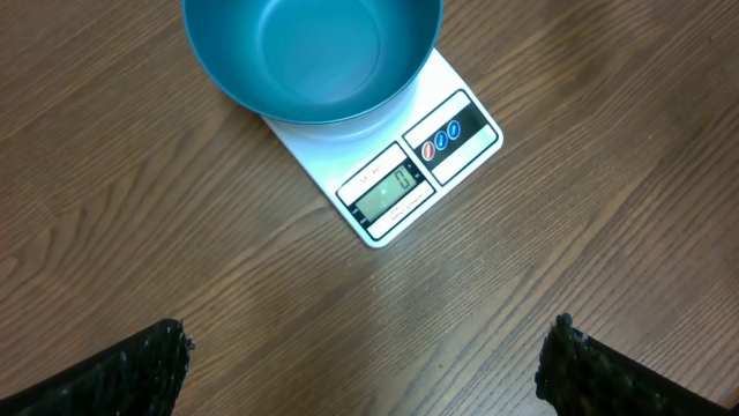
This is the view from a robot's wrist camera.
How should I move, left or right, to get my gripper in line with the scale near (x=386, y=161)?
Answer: right
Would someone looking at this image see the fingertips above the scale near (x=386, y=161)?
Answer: No
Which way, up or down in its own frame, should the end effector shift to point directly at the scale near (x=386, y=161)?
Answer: down
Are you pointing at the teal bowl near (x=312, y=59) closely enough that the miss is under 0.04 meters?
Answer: No
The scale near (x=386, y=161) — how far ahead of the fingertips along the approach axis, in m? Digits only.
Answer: 0.229
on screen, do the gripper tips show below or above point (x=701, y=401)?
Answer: Above
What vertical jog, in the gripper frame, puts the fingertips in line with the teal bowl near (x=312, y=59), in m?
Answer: up by 0.048
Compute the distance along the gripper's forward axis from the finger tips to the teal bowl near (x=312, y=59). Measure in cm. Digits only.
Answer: 25.0
